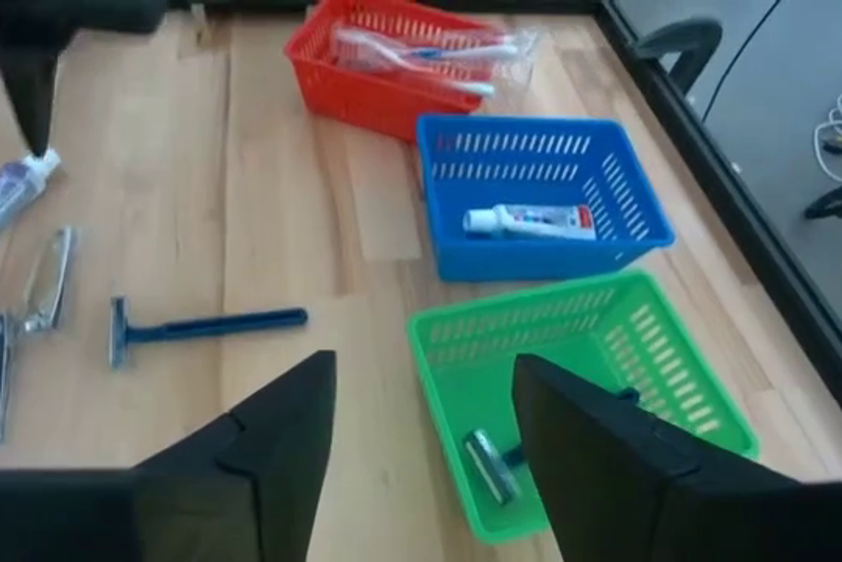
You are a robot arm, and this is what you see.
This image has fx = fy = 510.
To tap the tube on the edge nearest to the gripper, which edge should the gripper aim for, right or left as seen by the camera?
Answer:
left
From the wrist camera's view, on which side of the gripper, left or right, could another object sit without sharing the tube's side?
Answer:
left
